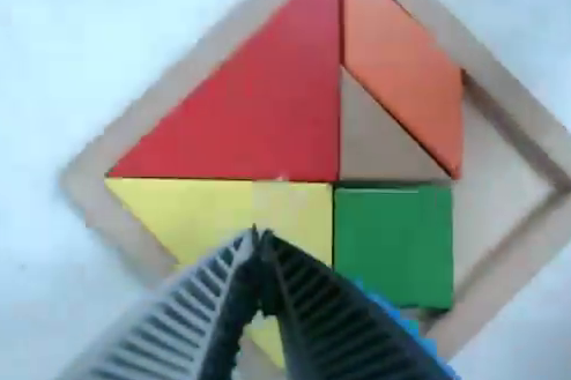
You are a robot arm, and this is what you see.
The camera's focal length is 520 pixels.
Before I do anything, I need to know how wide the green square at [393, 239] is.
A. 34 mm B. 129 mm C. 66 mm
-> A. 34 mm
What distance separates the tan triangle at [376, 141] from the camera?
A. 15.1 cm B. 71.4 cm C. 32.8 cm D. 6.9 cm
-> A. 15.1 cm
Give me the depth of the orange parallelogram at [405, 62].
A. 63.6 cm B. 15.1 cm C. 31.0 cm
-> B. 15.1 cm
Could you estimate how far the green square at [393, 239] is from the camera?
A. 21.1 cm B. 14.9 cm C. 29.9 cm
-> B. 14.9 cm
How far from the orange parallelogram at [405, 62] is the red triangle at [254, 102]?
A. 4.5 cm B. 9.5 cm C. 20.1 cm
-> A. 4.5 cm
